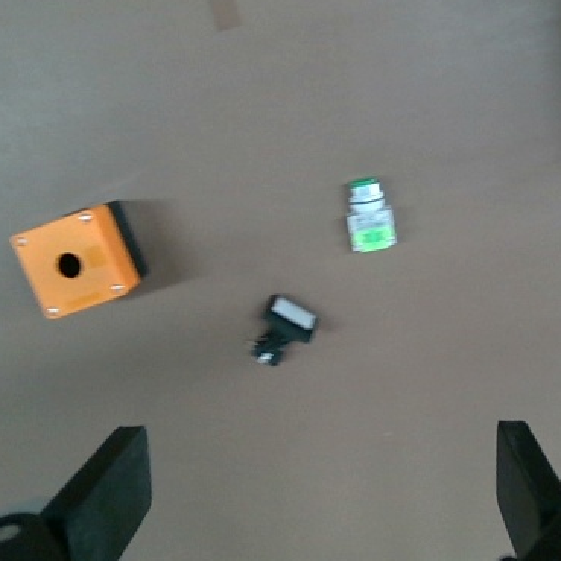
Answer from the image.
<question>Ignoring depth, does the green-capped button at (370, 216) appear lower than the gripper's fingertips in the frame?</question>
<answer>No.</answer>
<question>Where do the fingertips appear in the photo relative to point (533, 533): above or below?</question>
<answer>The fingertips appear above point (533, 533) in the photo.</answer>
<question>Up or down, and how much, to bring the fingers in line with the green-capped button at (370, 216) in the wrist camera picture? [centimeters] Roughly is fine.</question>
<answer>Estimate: 3 cm up.</answer>
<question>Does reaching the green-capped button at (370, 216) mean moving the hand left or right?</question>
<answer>From what I can see, right.</answer>
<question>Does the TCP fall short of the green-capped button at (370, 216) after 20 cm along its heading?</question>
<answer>Yes</answer>
